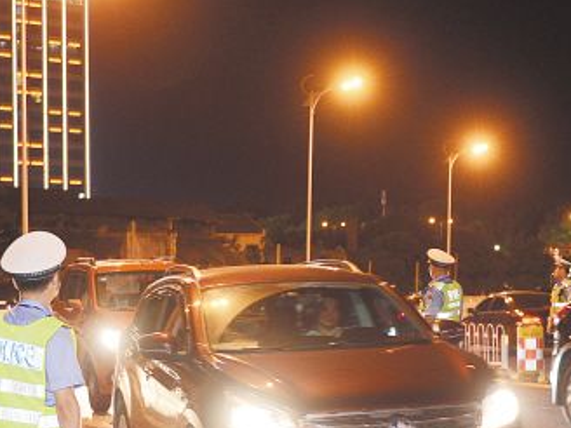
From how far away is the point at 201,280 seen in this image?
316 inches

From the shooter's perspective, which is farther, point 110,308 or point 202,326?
point 110,308

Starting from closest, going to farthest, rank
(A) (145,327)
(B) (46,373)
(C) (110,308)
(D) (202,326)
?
(B) (46,373), (D) (202,326), (A) (145,327), (C) (110,308)

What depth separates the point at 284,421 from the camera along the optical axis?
6164 millimetres

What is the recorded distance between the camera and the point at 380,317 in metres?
8.08

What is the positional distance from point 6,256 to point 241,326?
2.74m

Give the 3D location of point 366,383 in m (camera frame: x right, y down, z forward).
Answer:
(0.48, 1.00, 6.39)

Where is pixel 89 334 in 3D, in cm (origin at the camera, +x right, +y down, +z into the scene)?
(-245, 151, 1355)

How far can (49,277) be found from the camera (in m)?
5.09

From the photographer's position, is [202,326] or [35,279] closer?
[35,279]

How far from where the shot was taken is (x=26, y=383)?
16.3ft

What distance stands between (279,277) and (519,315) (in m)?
17.6

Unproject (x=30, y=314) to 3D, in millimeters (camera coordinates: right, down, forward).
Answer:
(-1193, 468, 5058)

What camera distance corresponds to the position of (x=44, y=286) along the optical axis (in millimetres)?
5090

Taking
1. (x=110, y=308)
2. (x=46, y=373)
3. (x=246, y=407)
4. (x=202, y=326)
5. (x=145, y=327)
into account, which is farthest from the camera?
(x=110, y=308)

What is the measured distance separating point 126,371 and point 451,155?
3676 cm

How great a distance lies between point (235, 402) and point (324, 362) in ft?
2.33

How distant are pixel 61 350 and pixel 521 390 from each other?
11.7 metres

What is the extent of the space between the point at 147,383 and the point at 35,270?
3.15 m

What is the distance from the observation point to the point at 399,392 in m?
6.32

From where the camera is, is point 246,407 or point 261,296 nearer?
point 246,407

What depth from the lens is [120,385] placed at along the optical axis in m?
8.89

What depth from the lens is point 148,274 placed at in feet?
46.3
